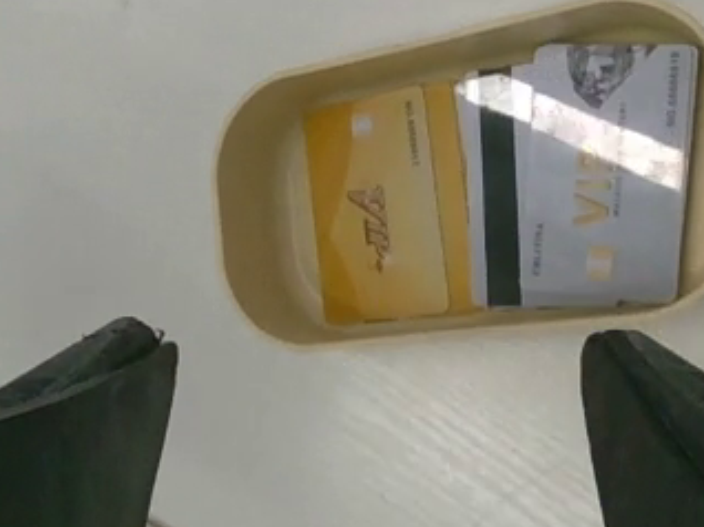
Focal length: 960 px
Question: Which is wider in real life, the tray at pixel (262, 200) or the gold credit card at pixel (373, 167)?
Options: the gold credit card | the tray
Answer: the tray

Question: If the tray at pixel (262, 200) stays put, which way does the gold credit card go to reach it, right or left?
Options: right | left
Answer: left

